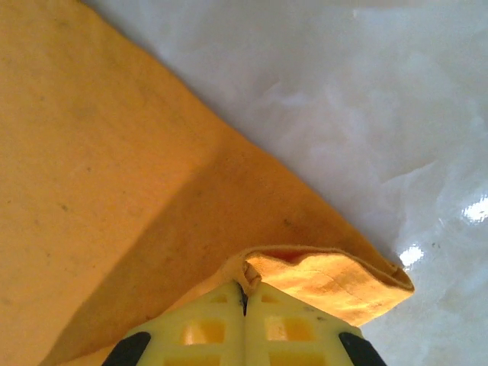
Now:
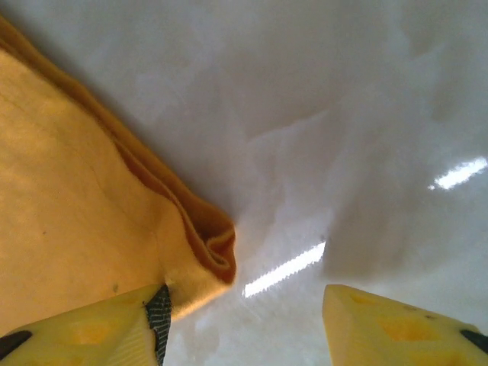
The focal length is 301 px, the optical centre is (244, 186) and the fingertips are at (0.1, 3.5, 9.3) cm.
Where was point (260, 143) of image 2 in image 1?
[390, 184]
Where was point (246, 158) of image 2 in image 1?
[380, 194]
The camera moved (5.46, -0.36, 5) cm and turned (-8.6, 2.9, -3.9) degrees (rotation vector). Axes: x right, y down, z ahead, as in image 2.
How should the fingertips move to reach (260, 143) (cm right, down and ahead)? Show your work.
Match in image 1: (390, 184)
Lens distortion: small
Corrected for the turn = (390, 184) rotated by (8.6, -2.9, 3.9) degrees = (374, 148)
Parallax in x = 374 - 260 = 114 px
Pixels from centre = 374 - 244 = 130 px
Depth = (focal length × move right - pixels from centre × move ahead) / parallax = (301 × 5.46 - 130 × 5) / 114 = (1643.46 - 650) / 114 = 993.46 / 114 = 8.7 cm
Right of the camera = (x - centre x) × depth / focal length = (260 - 244) × 8.7 / 301 = 0.5 cm
Down from the camera = (y - centre y) × depth / focal length = (143 - 186) × 8.7 / 301 = -1.2 cm
Offset = (right, down, depth) - fingertips = (0.5, -1.2, 8.7) - (0.1, 3.5, 9.3) = (0.4, -4.7, -0.6) cm
If I closed now, would that point be between the fingertips? no
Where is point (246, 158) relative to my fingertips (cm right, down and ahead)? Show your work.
Match in image 1: (380, 194)
Lens distortion: small
Corrected for the turn = (380, 194) rotated by (8.6, -2.9, 3.9) degrees = (363, 158)
Parallax in x = 363 - 246 = 117 px
Pixels from centre = 363 - 244 = 119 px
Depth = (focal length × move right - pixels from centre × move ahead) / parallax = (301 × 5.46 - 119 × 5) / 117 = (1643.46 - 595) / 117 = 1048.46 / 117 = 9.0 cm
Right of the camera = (x - centre x) × depth / focal length = (246 - 244) × 9.0 / 301 = 0.1 cm
Down from the camera = (y - centre y) × depth / focal length = (158 - 186) × 9.0 / 301 = -0.8 cm
Offset = (right, down, depth) - fingertips = (0.1, -0.8, 9.0) - (0.1, 3.5, 9.3) = (0.0, -4.3, -0.3) cm
If I closed now, would that point be between the fingertips? no
